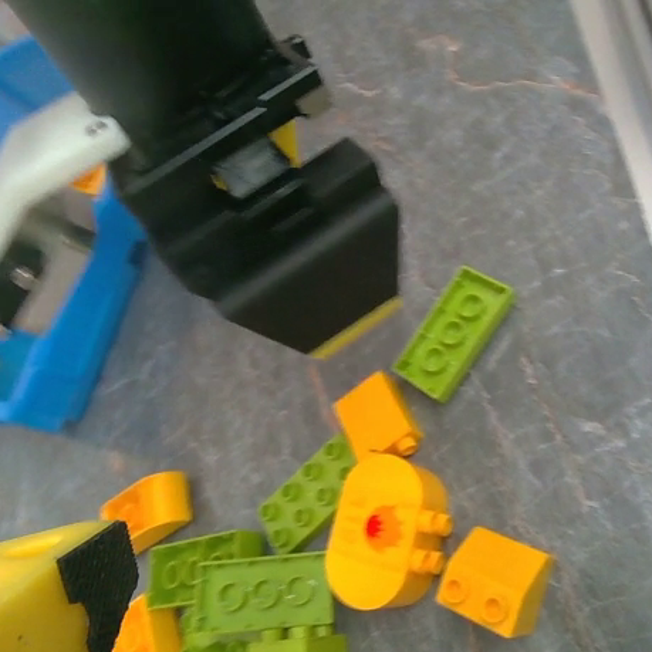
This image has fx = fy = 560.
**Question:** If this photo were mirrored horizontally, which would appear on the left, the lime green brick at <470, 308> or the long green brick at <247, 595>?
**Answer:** the lime green brick

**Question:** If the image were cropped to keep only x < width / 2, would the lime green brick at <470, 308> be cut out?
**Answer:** yes

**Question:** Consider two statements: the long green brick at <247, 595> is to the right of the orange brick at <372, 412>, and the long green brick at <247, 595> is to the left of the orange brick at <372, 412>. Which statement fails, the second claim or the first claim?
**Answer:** the first claim

